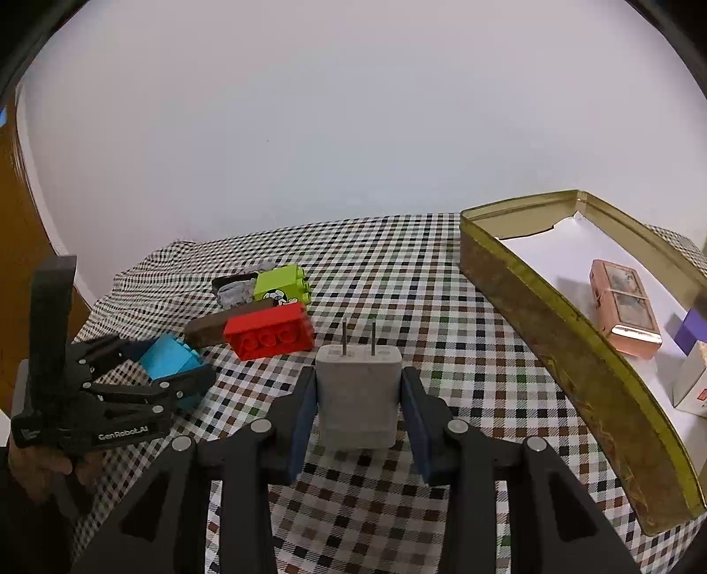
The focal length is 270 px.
Input: What depth does the camera see the plug adapter located at 358,398 at?
Options: 4.0 cm | 8.0 cm | 5.7 cm | 11.3 cm
Output: 11.3 cm
Input: Tell me the distance between the camera and the tin located at 553,336.
Options: 7.1 cm | 12.6 cm
Output: 12.6 cm
Input: Please report the distance between the lens and the cloth located at 442,309.
Options: 19.8 cm | 9.2 cm | 13.5 cm
Output: 19.8 cm
Input: How far off is the spot at pixel 139,380 from whoever took this picture?
Options: 20.0 cm | 43.6 cm
Output: 20.0 cm
Input: Estimate the distance between the camera and the spot at pixel 560,447.
Options: 9.9 cm | 37.6 cm | 19.3 cm
Output: 9.9 cm
